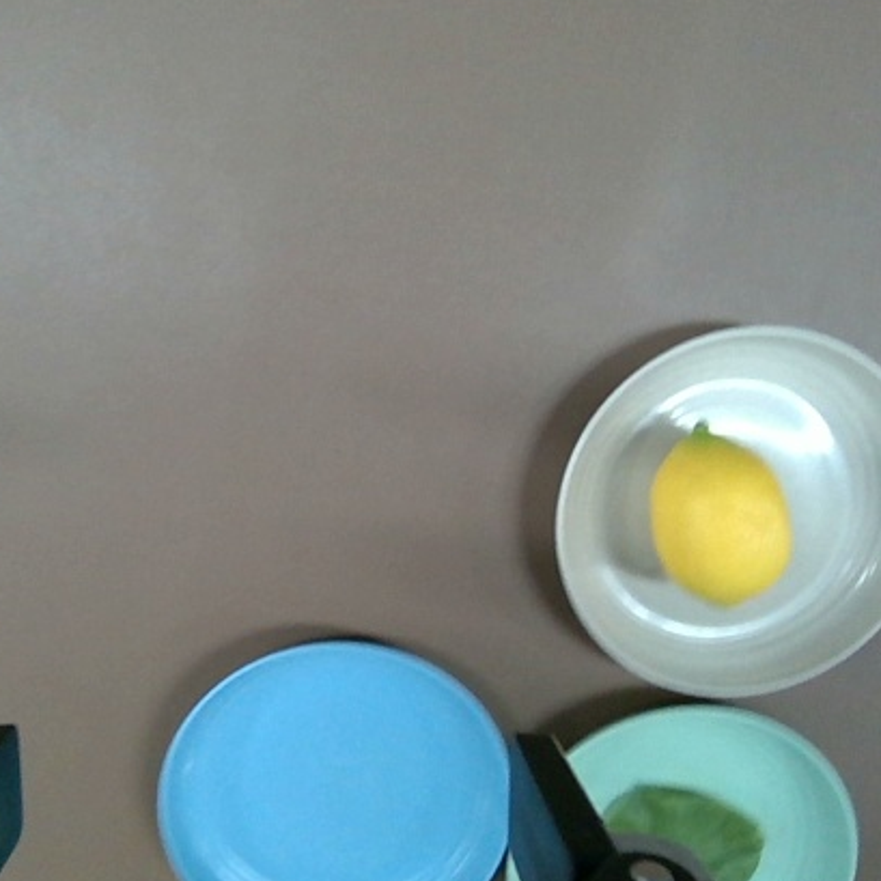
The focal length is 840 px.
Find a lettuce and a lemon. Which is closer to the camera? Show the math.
Lettuce: at (692, 828), depth ≈ 48.1 cm
Lemon: at (720, 520), depth ≈ 39.7 cm
Compare the depths: 39.7 < 48.1
Closer to the camera: lemon
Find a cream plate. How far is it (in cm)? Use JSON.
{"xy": [864, 576], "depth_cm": 44.6}
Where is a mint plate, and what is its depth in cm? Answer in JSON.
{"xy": [802, 770], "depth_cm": 46.7}
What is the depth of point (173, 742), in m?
0.484
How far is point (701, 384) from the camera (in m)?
0.433
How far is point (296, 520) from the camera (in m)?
0.459
